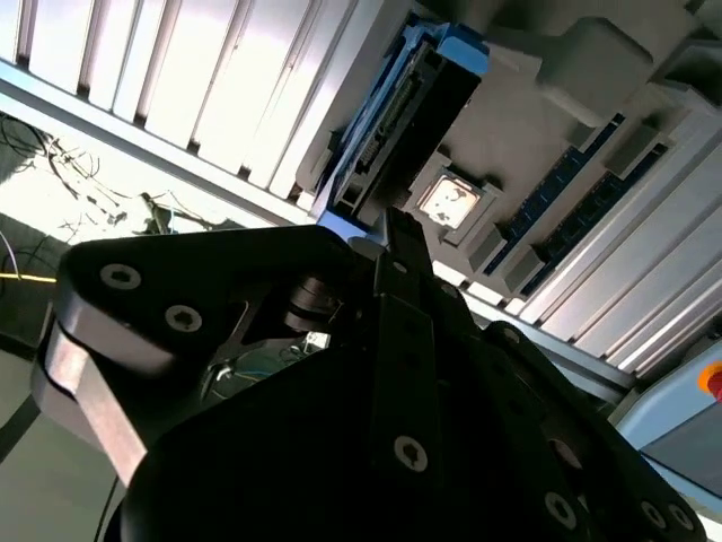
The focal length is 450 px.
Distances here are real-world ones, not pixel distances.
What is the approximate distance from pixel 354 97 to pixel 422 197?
8.2 centimetres

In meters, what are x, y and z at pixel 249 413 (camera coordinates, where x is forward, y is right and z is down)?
(0.068, -0.017, 0.022)

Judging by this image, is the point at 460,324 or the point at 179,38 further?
the point at 179,38

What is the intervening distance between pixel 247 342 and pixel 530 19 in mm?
271

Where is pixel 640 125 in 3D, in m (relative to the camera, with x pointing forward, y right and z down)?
(0.293, 0.186, -0.095)

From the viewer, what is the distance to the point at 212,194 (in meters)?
0.339

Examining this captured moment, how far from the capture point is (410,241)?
5.70 inches

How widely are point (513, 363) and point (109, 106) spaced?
0.319m

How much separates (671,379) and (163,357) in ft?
1.465

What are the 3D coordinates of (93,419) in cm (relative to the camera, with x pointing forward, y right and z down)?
(7.4, -4.5, 2.5)

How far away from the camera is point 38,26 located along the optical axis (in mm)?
283

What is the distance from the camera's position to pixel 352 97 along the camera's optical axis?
0.975ft

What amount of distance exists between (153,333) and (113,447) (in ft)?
0.066

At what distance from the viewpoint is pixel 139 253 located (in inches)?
3.23

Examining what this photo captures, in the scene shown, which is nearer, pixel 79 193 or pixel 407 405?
pixel 407 405

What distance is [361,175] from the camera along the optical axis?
16.8cm

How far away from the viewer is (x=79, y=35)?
28.5 centimetres

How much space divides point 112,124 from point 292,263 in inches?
11.16

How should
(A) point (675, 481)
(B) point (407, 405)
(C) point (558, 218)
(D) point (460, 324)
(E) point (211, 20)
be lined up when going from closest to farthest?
(B) point (407, 405) < (D) point (460, 324) < (E) point (211, 20) < (C) point (558, 218) < (A) point (675, 481)

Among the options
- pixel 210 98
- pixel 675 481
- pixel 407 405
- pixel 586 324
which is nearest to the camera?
pixel 407 405

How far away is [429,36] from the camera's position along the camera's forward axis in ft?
0.528

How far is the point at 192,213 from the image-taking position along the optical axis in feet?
4.112

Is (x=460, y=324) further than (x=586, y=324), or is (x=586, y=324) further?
(x=586, y=324)
